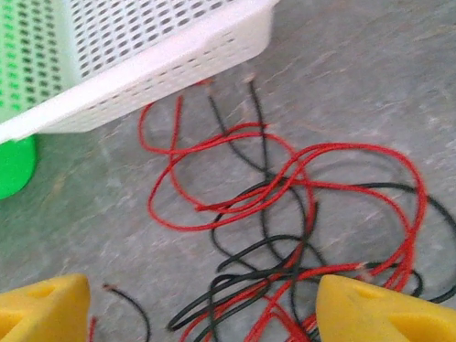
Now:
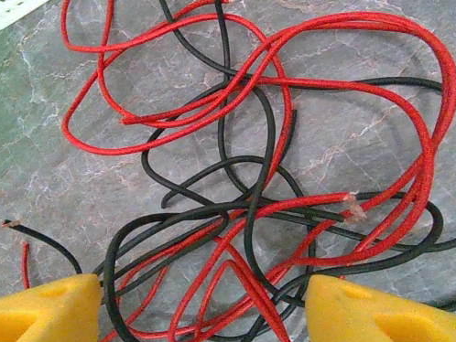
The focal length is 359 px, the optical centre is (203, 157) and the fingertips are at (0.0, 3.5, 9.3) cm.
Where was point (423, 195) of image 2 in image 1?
[410, 265]
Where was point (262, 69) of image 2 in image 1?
[295, 176]
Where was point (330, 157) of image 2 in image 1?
[343, 237]
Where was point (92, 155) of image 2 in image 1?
[160, 230]
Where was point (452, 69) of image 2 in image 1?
[423, 178]
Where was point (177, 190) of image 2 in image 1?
[231, 259]
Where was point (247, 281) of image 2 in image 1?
[288, 327]
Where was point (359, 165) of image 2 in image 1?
[365, 243]
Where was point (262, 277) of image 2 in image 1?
[299, 324]
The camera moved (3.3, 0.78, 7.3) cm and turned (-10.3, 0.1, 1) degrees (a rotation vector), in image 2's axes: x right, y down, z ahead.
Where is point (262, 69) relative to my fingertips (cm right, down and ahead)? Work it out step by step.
Match in image 1: (295, 176)
Lens distortion: small
Corrected for the turn = (295, 176) rotated by (10.3, -0.1, -1) degrees = (295, 110)
Parallax in y = 110 - 69 = 41 px
Pixels from centre = 110 - 157 = -47 px
Depth = (focal length · move down - pixels from centre · move ahead) / parallax = (359 · 0.78 - (-47) · 7.3) / 41 = (280.02 - (-343.1)) / 41 = 623.12 / 41 = 15.2 cm
Right of the camera = (x - centre x) · depth / focal length = (262 - 203) · 15.2 / 359 = 2.5 cm
Down from the camera = (y - centre y) · depth / focal length = (69 - 157) · 15.2 / 359 = -3.7 cm
Offset = (right, down, depth) - fingertips = (2.5, -3.7, 15.2) - (0.0, 3.5, 9.3) = (2.5, -7.2, 5.9) cm
Between the fingers? no
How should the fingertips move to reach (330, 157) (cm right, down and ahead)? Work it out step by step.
Match in image 1: (343, 237)
Lens distortion: small
Corrected for the turn = (343, 237) rotated by (10.3, -0.1, -1) degrees = (340, 169)
Parallax in y = 169 - 157 = 12 px
Pixels from centre = 169 - 157 = 12 px
Depth = (focal length · move down - pixels from centre · move ahead) / parallax = (359 · 0.78 - 12 · 7.3) / 12 = (280.02 - 87.6) / 12 = 192.42 / 12 = 16.0 cm
Right of the camera = (x - centre x) · depth / focal length = (330 - 203) · 16.0 / 359 = 5.7 cm
Down from the camera = (y - centre y) · depth / focal length = (157 - 157) · 16.0 / 359 = 0.0 cm
Offset = (right, down, depth) - fingertips = (5.7, 0.0, 16.0) - (0.0, 3.5, 9.3) = (5.7, -3.5, 6.7) cm
Between the fingers? no
